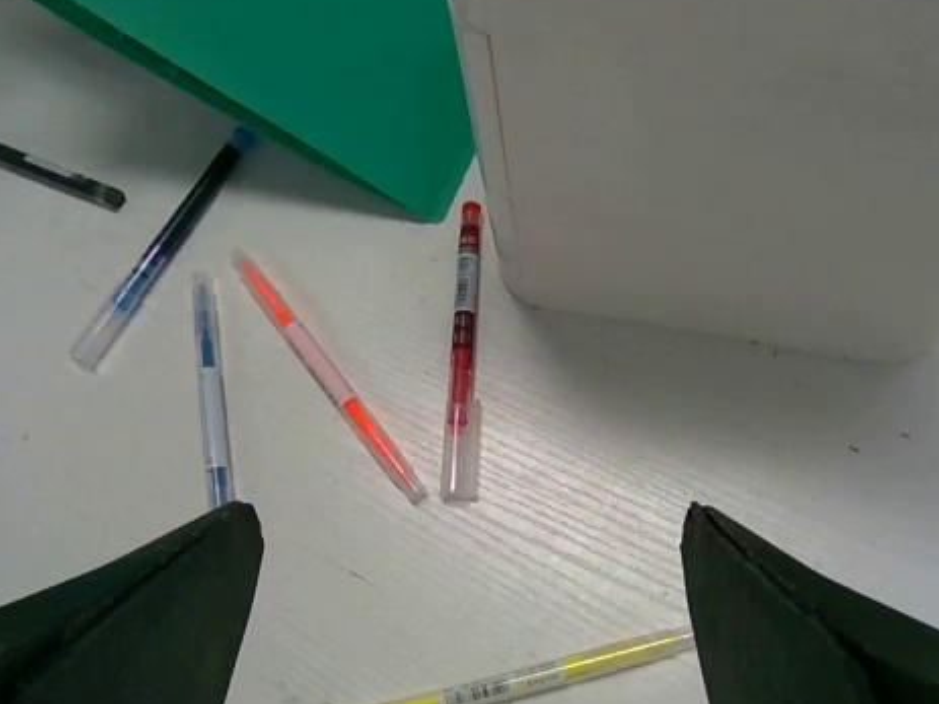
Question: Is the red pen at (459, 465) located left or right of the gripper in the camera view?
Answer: Left

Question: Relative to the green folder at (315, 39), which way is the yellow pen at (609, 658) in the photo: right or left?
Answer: Right

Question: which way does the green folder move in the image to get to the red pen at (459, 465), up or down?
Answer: Down

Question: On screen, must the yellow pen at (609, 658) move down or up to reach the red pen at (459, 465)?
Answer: Up

